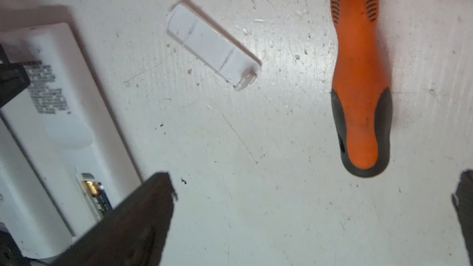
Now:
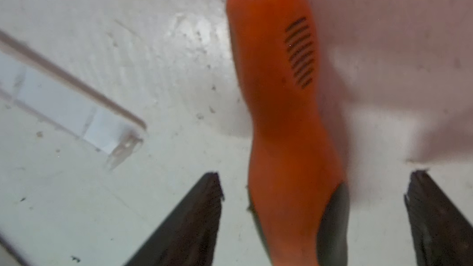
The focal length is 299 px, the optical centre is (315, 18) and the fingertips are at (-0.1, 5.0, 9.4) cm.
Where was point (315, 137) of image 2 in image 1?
[375, 53]
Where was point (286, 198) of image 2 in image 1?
[358, 86]
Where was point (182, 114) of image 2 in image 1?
[286, 55]
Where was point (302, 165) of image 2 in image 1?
[368, 68]
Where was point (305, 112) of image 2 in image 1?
[371, 36]
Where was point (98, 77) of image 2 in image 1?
[238, 29]
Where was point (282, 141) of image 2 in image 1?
[357, 52]
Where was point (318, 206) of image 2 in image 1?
[376, 93]
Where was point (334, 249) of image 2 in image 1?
[383, 133]
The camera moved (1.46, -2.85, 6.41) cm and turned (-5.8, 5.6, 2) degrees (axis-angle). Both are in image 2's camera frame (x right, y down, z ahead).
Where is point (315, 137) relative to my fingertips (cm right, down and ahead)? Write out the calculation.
Same point in image 1: (375, 53)
Lens distortion: small
Without the rotation = (375, 53) rotated by (5.8, -5.6, -2) degrees = (345, 21)
Disparity in y = 21 - 137 = -116 px
Pixels from centre = 21 - 18 = 3 px
Depth = (focal length × move down - pixels from centre × move ahead) / disparity = (299 × (-2.85) - 3 × 6.41) / (-116) = (-852.15 - 19.23) / (-116) = -871.38 / (-116) = 7.5 cm
Right of the camera ≈ 0.0 cm
Down from the camera ≈ 2.8 cm
Offset = (right, down, depth) - fingertips = (0.0, 2.8, 7.5) - (-0.1, 5.0, 9.4) = (0.1, -2.2, -1.9) cm
Between the fingers? no
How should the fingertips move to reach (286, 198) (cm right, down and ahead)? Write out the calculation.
Same point in image 1: (358, 86)
Lens distortion: small
Without the rotation = (358, 86) rotated by (5.8, -5.6, -2) degrees = (330, 53)
Disparity in y = 53 - 198 = -145 px
Pixels from centre = 53 - 18 = 35 px
Depth = (focal length × move down - pixels from centre × move ahead) / disparity = (299 × (-2.85) - 35 × 6.41) / (-145) = (-852.15 - 224.35) / (-145) = -1076.5 / (-145) = 7.4 cm
Right of the camera ≈ -0.7 cm
Down from the camera ≈ 4.2 cm
Offset = (right, down, depth) - fingertips = (-0.7, 4.2, 7.4) - (-0.1, 5.0, 9.4) = (-0.6, -0.8, -2.0) cm
Between the fingers? maybe
